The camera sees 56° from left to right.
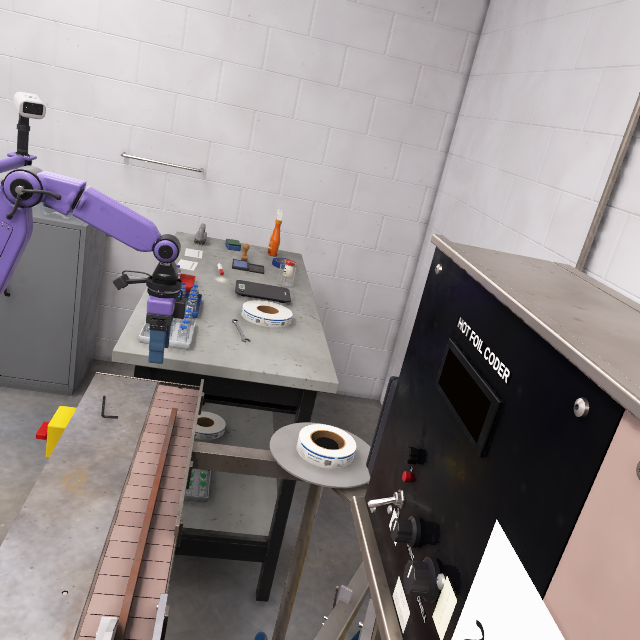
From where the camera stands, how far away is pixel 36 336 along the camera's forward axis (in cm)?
294.8

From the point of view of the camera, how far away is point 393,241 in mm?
3436

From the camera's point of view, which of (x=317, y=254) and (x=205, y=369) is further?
(x=317, y=254)

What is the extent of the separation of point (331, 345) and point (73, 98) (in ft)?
6.283

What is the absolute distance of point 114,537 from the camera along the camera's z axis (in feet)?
3.335

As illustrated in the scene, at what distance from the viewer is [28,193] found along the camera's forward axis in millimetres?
1078

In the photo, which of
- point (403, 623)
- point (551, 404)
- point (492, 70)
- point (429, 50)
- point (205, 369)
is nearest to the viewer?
point (551, 404)

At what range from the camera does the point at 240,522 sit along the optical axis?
209.7 cm

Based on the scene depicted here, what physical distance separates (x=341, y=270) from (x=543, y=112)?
1.470 metres

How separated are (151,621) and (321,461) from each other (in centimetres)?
49.6

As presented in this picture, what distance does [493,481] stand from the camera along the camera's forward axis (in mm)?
358

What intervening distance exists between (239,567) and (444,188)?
7.074ft

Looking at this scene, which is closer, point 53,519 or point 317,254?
point 53,519

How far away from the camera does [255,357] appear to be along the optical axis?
5.972 feet

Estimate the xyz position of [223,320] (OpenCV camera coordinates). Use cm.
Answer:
(-32.9, 0.2, 204.7)

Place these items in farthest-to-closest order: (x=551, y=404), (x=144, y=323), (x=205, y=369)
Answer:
(x=144, y=323) → (x=205, y=369) → (x=551, y=404)

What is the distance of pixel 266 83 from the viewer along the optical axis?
3.067 metres

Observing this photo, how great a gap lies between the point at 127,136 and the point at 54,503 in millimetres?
2447

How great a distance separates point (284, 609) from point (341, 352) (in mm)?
2239

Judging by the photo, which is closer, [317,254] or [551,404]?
[551,404]

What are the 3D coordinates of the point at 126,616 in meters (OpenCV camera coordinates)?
(-0.274, 0.419, 0.850)

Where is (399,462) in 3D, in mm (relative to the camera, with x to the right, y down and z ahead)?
(69, 125, 526)

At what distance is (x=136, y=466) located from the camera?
3.962ft
